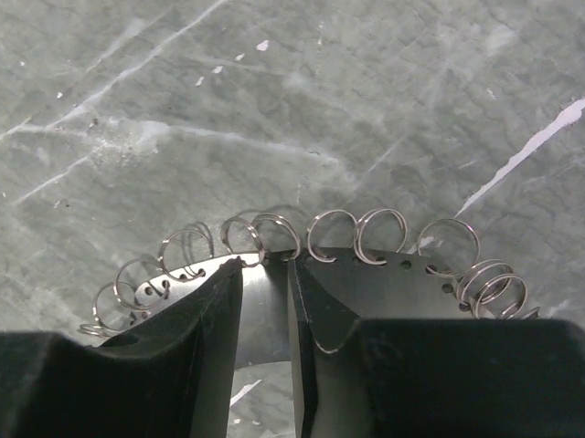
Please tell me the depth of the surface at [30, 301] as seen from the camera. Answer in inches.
It's about 7.6 inches away.
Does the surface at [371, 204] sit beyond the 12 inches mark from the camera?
Nope
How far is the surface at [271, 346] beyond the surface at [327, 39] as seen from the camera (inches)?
It's 0.9 inches deeper.
